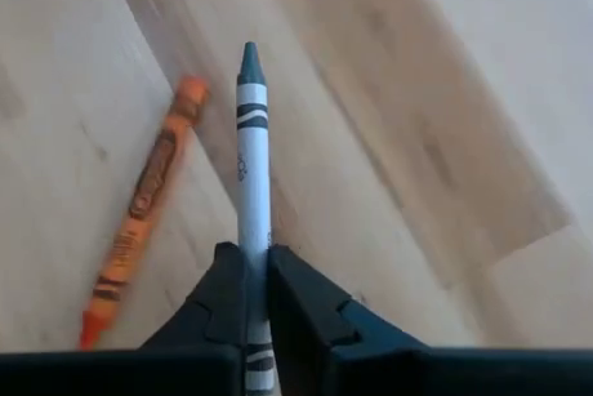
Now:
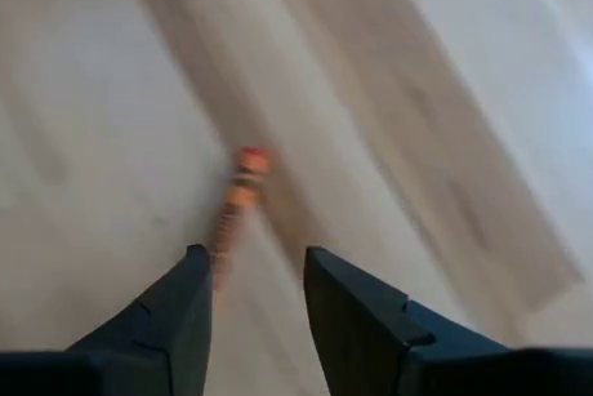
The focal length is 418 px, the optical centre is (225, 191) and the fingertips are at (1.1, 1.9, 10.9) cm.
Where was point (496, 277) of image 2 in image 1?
[460, 217]
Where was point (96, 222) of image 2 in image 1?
[45, 156]
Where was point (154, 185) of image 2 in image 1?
[99, 117]
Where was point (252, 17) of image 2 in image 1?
out of view
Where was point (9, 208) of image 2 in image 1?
out of view
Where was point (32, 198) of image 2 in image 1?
out of view
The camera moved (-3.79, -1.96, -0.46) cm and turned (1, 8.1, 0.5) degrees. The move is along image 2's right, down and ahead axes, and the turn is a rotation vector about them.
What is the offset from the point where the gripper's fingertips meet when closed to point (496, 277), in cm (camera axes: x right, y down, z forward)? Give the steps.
Same point in image 1: (460, 217)
Lens distortion: small
Without the rotation = (460, 217) rotated by (-1, -8.1, -0.5) degrees = (388, 221)
Parallax in x = 388 − 496 = -108 px
Pixels from centre = 388 − 225 = 163 px
Depth = (focal length × move right − pixels from centre × move ahead) / parallax = (418 × (-3.79) − 163 × (-0.46)) / (-108) = (-1584.22 − (-74.98)) / (-108) = -1509.24 / (-108) = 14.0 cm
Right of the camera = (x − centre x) × depth / focal length = (496 − 225) × 14.0 / 418 = 9.1 cm
Down from the camera = (y − centre y) × depth / focal length = (277 − 191) × 14.0 / 418 = 2.9 cm
From the fingertips = (right, down, depth) − fingertips = (9.1, 2.9, 14.0) − (1.1, 1.9, 10.9) = (8.0, 1.0, 3.1) cm
Between the fingers? no
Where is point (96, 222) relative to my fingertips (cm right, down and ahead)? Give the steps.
Same point in image 1: (45, 156)
Lens distortion: small
Without the rotation = (45, 156) rotated by (-1, -8.1, -0.5) degrees = (-30, 163)
Parallax in x = -30 − 96 = -126 px
Pixels from centre = -30 − 225 = -255 px
Depth = (focal length × move right − pixels from centre × move ahead) / parallax = (418 × (-3.79) − (-255) × (-0.46)) / (-126) = (-1584.22 − 117.3) / (-126) = -1701.52 / (-126) = 13.5 cm
Right of the camera = (x − centre x) × depth / focal length = (96 − 225) × 13.5 / 418 = -4.2 cm
Down from the camera = (y − centre y) × depth / focal length = (222 − 191) × 13.5 / 418 = 1.0 cm
From the fingertips = (right, down, depth) − fingertips = (-4.2, 1.0, 13.5) − (1.1, 1.9, 10.9) = (-5.3, -0.9, 2.6) cm
Between the fingers? no
